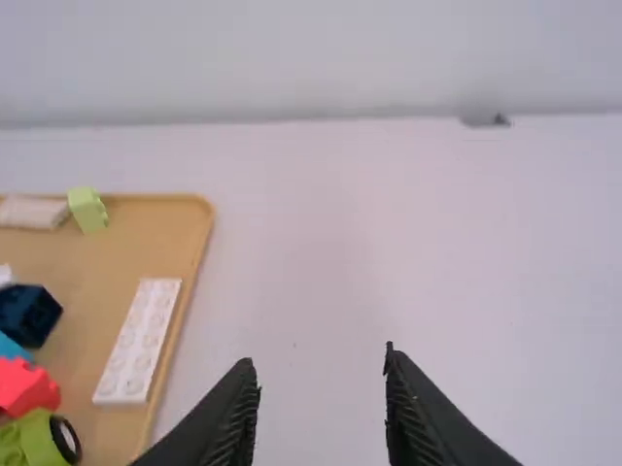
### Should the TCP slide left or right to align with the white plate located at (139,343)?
left

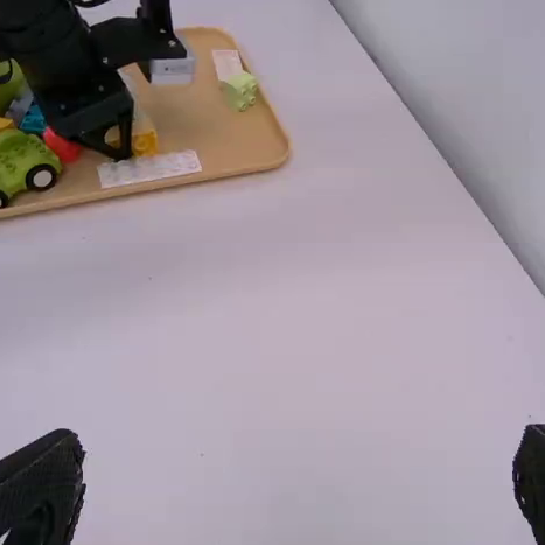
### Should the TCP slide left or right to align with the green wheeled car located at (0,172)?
left

